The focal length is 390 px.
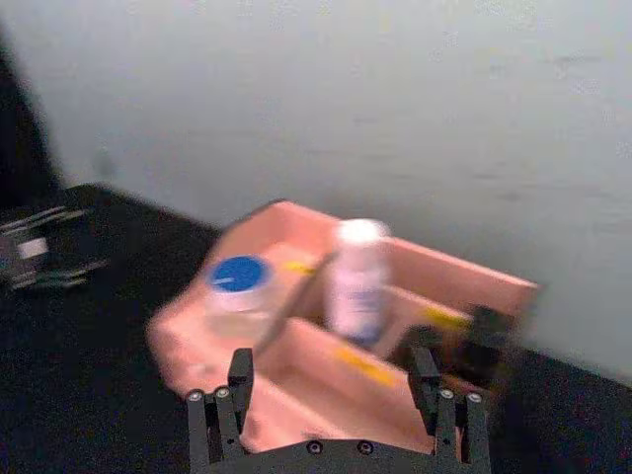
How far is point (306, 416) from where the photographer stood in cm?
26.8

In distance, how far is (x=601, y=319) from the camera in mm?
377

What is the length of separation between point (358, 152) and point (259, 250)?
0.525ft

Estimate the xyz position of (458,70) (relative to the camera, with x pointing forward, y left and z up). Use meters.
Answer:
(0.346, -0.130, 0.149)

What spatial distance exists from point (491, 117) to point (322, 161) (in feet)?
0.659

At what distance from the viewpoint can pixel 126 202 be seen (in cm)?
77.3

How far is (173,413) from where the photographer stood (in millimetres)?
375

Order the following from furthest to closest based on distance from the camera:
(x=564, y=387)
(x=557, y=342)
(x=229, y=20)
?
(x=229, y=20)
(x=557, y=342)
(x=564, y=387)

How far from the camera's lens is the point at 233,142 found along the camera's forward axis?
1.830 feet

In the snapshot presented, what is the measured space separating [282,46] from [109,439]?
0.438 metres

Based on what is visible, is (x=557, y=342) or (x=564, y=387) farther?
(x=557, y=342)

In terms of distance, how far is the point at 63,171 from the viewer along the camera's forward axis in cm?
93.9

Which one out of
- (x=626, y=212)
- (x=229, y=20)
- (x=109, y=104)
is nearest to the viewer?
(x=626, y=212)

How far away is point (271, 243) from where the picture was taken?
1.502 ft

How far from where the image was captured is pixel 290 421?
0.286 m

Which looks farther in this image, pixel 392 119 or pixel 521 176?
pixel 392 119

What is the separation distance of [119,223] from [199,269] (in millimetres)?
232

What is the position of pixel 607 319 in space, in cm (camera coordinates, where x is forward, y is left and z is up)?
(37.4, -28.5, -8.0)

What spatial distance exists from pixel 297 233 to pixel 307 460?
35.4 cm

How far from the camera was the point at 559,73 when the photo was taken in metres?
0.306

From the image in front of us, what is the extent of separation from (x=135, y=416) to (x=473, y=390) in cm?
30.9

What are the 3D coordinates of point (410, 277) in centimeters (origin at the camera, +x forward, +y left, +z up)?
(37.4, -9.3, -3.9)

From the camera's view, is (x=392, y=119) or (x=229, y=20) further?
(x=229, y=20)
